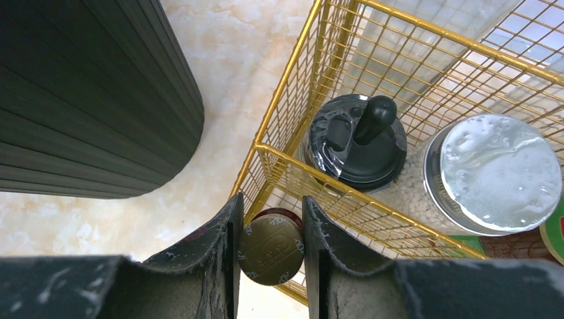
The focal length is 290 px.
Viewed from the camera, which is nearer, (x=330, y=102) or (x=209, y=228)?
(x=209, y=228)

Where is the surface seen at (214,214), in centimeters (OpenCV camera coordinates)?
(-7.4, 5.8, 31.3)

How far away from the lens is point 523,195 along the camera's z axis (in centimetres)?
12.7

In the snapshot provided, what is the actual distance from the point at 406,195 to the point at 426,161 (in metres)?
0.032

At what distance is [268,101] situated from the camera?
344 mm

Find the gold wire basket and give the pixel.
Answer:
(319,173)

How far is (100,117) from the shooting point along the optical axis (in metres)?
0.166

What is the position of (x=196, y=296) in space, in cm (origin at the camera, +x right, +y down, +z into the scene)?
(-1.9, 3.0, 6.4)

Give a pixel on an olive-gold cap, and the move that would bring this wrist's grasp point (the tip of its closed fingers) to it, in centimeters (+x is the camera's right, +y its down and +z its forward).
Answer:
(271, 248), offset (0.0, 1.5, -3.2)

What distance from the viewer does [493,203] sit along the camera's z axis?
0.127 metres

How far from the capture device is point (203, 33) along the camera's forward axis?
36.9 cm

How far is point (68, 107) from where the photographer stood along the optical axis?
142 mm

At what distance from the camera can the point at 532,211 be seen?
0.126 metres

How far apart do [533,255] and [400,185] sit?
77 mm

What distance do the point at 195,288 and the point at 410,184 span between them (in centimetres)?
13.6

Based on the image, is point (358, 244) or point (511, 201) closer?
point (358, 244)

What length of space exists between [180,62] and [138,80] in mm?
75

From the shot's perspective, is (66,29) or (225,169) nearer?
(66,29)

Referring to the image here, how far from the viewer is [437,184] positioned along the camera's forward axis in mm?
135
